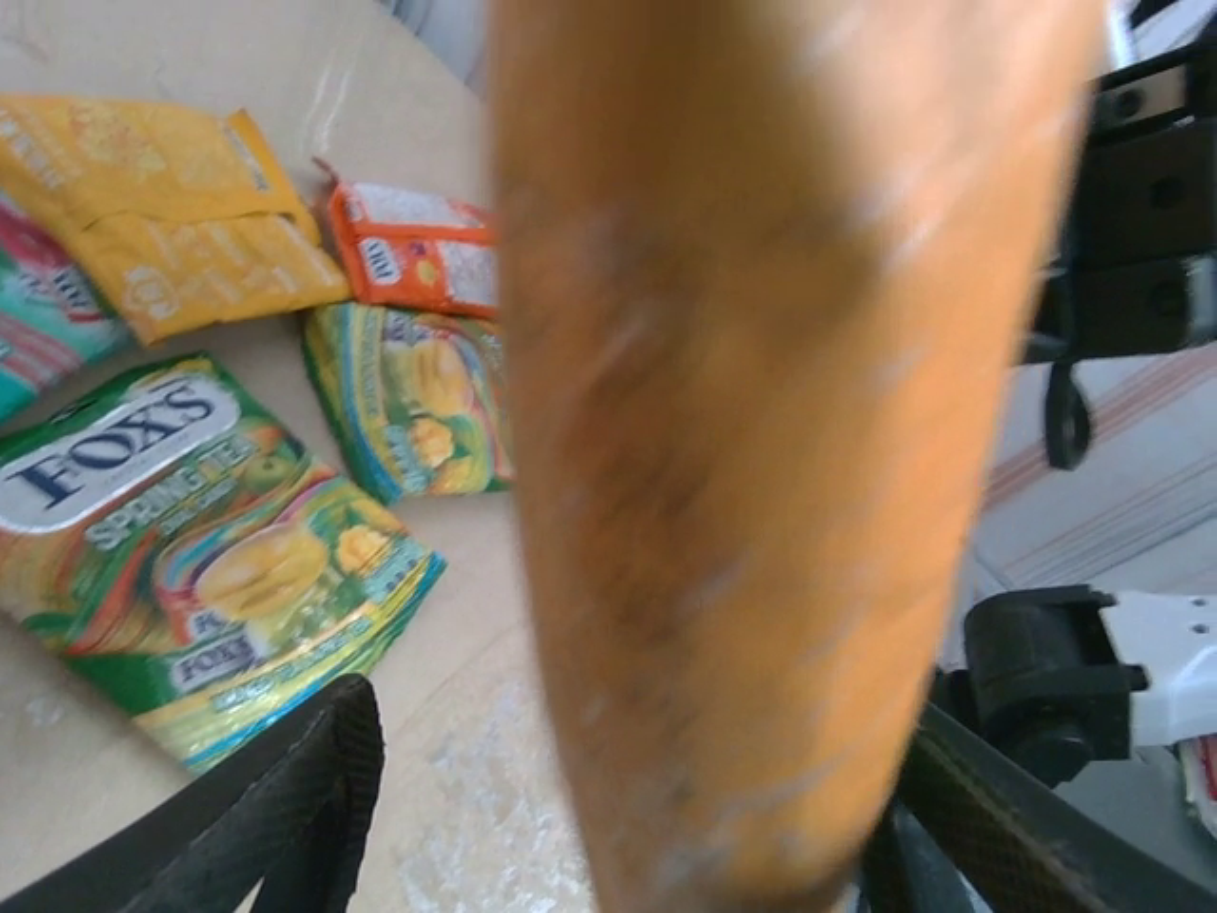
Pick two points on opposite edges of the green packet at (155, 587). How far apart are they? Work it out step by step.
Actual size ≈ 12.1 cm
Endpoints: (81, 674), (289, 434)
Apparent size = √((289 − 81)² + (674 − 434)²) = 318 px
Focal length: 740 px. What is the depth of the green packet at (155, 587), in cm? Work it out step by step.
Distance = focal length × actual size / apparent size = 740 × 12.1 / 318 = 28.2 cm
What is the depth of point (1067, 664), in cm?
35.8
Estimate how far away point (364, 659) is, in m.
0.300
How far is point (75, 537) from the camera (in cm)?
25.2
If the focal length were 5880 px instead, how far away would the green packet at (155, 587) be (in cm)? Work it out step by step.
Distance = focal length × actual size / apparent size = 5880 × 12.1 / 318 = 223.7 cm
